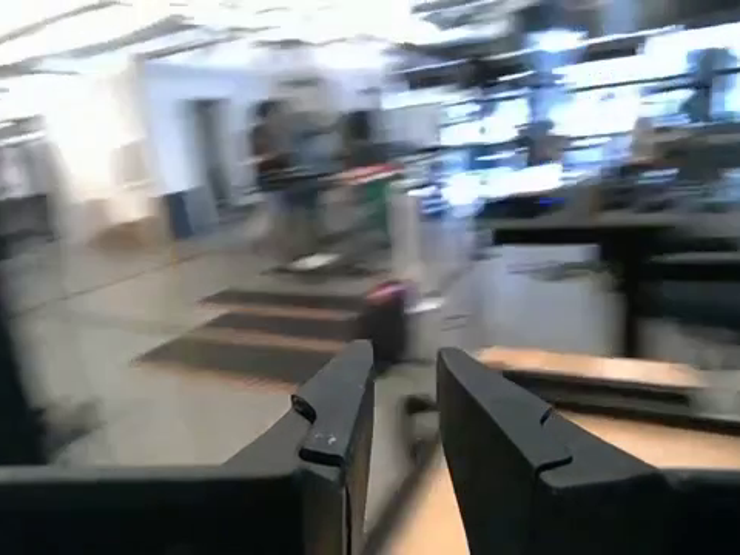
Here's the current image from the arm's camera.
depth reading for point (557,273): 12 feet.
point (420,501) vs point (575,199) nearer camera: Point (420,501).
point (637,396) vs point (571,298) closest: Point (637,396).
